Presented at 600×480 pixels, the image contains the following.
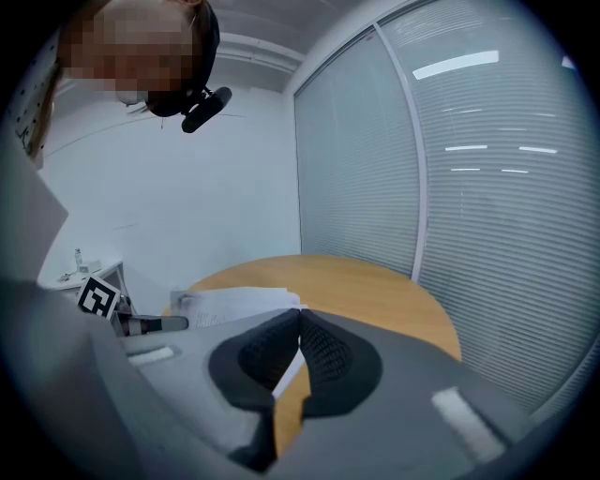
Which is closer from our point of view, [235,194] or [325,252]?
[325,252]

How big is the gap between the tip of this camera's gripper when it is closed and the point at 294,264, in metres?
0.707

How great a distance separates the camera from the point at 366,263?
29.98 inches

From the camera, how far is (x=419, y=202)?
534 mm

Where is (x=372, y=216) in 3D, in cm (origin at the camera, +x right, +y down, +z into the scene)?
(42.1, -13.9, 76.9)

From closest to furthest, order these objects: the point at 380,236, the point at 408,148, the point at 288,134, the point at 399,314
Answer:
1. the point at 399,314
2. the point at 408,148
3. the point at 380,236
4. the point at 288,134

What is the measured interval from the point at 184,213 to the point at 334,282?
4.774 ft

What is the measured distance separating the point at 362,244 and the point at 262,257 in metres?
1.123

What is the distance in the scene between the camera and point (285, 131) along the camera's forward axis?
144.4 centimetres

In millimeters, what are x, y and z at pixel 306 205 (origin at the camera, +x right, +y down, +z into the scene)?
(52, -328, 1339)

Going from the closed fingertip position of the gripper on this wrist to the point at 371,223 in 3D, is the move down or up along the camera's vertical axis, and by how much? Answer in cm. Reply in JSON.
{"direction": "up", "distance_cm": 14.9}

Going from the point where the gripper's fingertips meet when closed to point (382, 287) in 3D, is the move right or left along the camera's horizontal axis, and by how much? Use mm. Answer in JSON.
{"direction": "right", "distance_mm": 341}

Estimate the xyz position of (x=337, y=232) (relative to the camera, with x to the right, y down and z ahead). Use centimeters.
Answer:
(27.7, -5.8, 103.0)

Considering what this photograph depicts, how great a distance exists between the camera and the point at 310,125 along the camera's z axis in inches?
43.22

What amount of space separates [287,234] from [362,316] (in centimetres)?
139.1

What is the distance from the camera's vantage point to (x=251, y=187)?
4.712 feet

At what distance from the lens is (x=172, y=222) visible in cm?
108.8

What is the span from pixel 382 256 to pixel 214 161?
66.17 inches

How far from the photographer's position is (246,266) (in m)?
0.801

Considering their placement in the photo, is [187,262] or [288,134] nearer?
[187,262]

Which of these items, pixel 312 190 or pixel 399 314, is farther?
pixel 312 190

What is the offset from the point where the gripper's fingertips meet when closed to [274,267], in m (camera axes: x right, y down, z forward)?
(-0.142, 0.103, 0.670)

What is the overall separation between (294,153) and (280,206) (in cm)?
61.8

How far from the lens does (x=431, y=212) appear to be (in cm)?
49.2

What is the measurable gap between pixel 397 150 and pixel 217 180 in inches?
59.30

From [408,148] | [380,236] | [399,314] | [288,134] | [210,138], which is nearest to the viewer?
[399,314]

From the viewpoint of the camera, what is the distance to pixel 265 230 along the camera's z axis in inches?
61.98
